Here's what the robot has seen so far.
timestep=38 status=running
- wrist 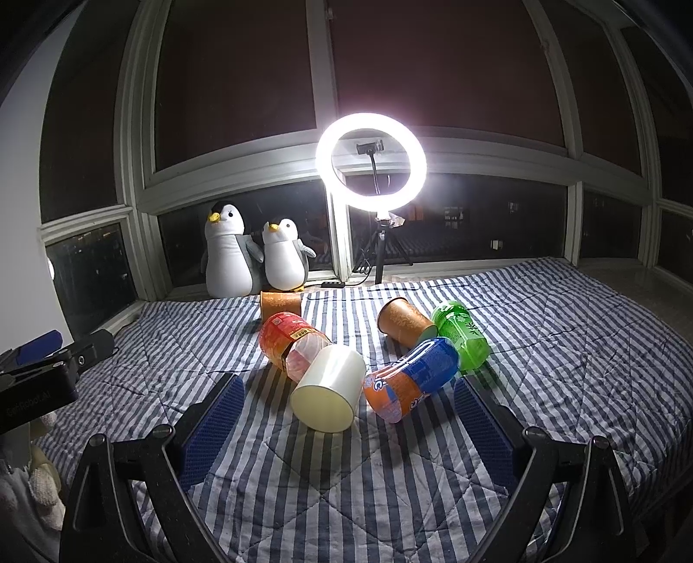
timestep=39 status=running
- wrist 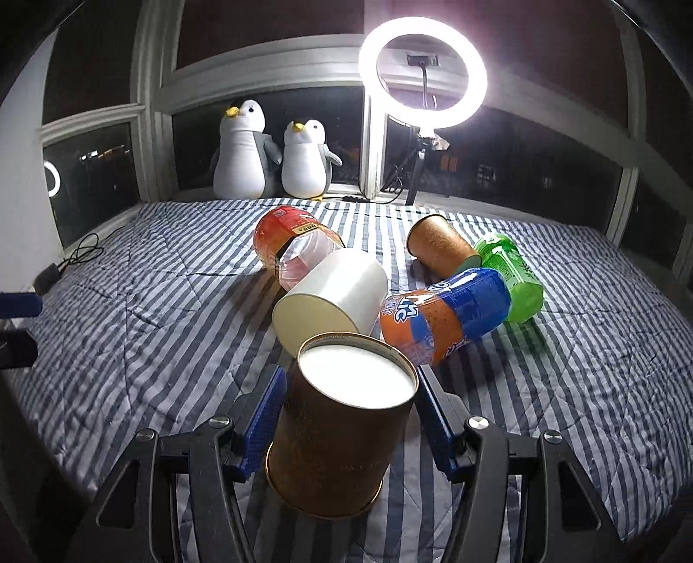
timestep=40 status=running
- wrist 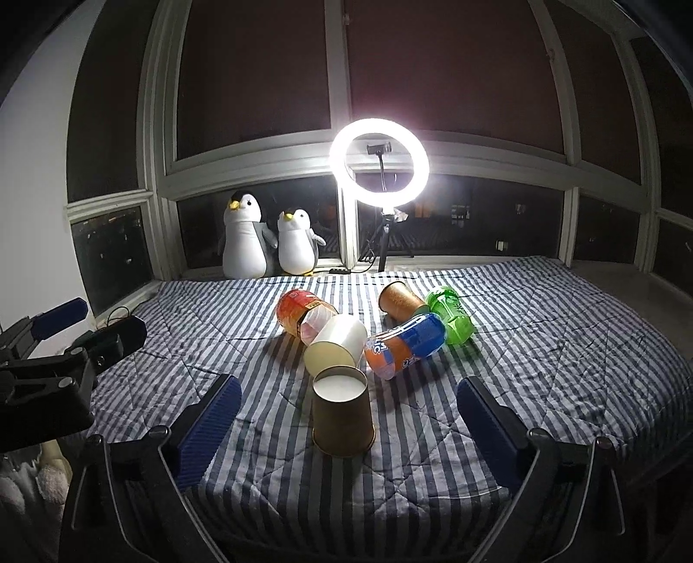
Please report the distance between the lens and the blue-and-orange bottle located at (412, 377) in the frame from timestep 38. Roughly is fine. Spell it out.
Twenty-nine centimetres
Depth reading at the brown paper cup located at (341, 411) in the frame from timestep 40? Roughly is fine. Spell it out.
Twenty-three centimetres
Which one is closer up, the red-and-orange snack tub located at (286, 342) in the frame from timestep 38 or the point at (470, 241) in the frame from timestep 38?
The red-and-orange snack tub located at (286, 342) in the frame from timestep 38
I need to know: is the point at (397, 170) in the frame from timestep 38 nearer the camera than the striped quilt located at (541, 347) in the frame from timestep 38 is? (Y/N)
N
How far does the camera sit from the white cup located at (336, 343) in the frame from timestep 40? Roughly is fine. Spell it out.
Thirty-four centimetres
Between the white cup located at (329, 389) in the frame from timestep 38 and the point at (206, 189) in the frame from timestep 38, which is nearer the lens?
The white cup located at (329, 389) in the frame from timestep 38
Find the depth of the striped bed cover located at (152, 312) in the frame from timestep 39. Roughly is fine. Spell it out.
Twenty-six centimetres
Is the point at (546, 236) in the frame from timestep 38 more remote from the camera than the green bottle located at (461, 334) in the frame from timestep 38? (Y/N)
Y
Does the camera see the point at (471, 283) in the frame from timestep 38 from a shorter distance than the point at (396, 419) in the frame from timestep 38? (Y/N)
N
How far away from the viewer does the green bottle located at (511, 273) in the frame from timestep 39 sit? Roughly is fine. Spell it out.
Twenty-five centimetres
